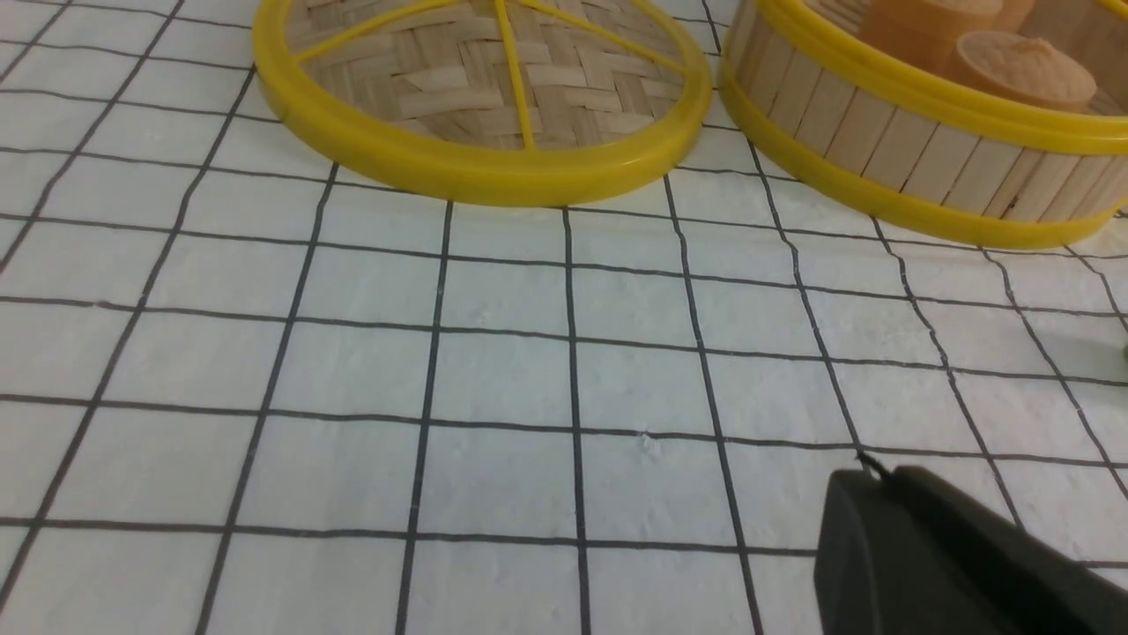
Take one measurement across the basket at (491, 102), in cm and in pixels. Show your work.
Physical size ≈ 20.5 cm
Opposite edges: (268, 103), (708, 103)
Apparent size = 708 - 268 = 440 px
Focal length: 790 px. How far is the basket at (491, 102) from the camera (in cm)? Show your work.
Distance = focal length * physical size / apparent size = 790 * 20.5 / 440 = 36.8 cm
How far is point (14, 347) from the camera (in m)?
0.246
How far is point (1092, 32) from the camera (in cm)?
43.8
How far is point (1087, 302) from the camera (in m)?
0.351
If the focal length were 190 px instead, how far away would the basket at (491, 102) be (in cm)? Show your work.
Distance = focal length * physical size / apparent size = 190 * 20.5 / 440 = 8.9 cm
